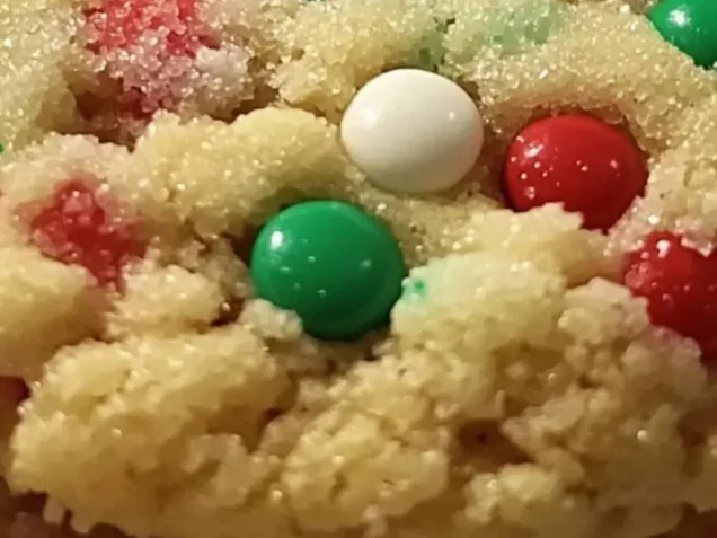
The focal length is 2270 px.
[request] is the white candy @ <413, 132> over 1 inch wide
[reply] no
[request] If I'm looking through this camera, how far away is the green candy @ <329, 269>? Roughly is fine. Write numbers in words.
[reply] seven inches
